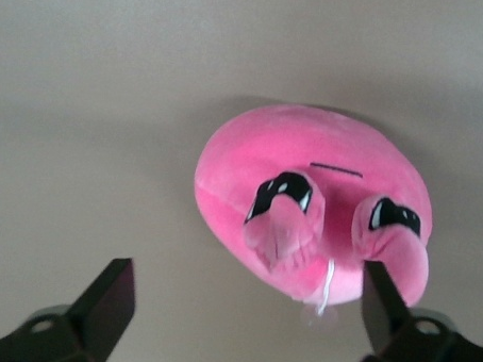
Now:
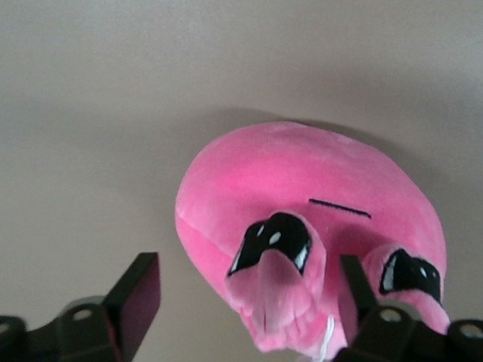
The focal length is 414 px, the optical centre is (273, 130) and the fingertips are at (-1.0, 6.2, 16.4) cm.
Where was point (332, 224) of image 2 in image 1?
[330, 182]
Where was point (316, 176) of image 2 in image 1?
[316, 144]
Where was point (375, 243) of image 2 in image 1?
[366, 195]
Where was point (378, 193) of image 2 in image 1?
[368, 157]
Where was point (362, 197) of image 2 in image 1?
[355, 161]
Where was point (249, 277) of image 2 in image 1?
[262, 220]
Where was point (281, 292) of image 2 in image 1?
[288, 226]
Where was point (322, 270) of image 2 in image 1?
[322, 214]
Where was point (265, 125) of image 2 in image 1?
[271, 106]
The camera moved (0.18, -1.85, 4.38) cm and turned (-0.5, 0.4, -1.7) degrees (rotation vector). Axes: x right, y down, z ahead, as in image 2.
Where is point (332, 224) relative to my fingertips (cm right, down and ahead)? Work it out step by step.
In image 1: (330, 182)
Lens distortion: small
Corrected for the turn = (330, 182) rotated by (0.5, -0.4, 1.7) degrees = (325, 180)
Parallax in y = 180 − 224 = -44 px
Pixels from centre = 180 − 130 = 50 px
Depth = (focal length × move down − pixels from centre × move ahead) ÷ parallax = (414 × (-1.85) − 50 × 4.38) ÷ (-44) = (-765.9 − 219) ÷ (-44) = -984.9 ÷ (-44) = 22.4 cm
Right of the camera = (x − centre x) × depth ÷ focal length = (332 − 273) × 22.4 ÷ 414 = 3.2 cm
Down from the camera = (y − centre y) × depth ÷ focal length = (224 − 130) × 22.4 ÷ 414 = 5.1 cm
From the fingertips = (right, down, depth) − fingertips = (3.2, 5.1, 22.4) − (-1.0, 6.2, 16.4) = (4.2, -1.1, 6.0) cm
Between the fingers? no
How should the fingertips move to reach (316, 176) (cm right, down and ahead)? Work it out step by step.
In image 1: (316, 144)
Lens distortion: small
Corrected for the turn = (316, 144) rotated by (0.5, -0.4, 1.7) degrees = (313, 142)
Parallax in y = 142 − 176 = -34 px
Pixels from centre = 142 − 130 = 12 px
Depth = (focal length × move down − pixels from centre × move ahead) ÷ parallax = (414 × (-1.85) − 12 × 4.38) ÷ (-34) = (-765.9 − 52.56) ÷ (-34) = -818.46 ÷ (-34) = 24.1 cm
Right of the camera = (x − centre x) × depth ÷ focal length = (316 − 273) × 24.1 ÷ 414 = 2.5 cm
Down from the camera = (y − centre y) × depth ÷ focal length = (176 − 130) × 24.1 ÷ 414 = 2.7 cm
From the fingertips = (right, down, depth) − fingertips = (2.5, 2.7, 24.1) − (-1.0, 6.2, 16.4) = (3.5, -3.5, 7.7) cm
Between the fingers? no
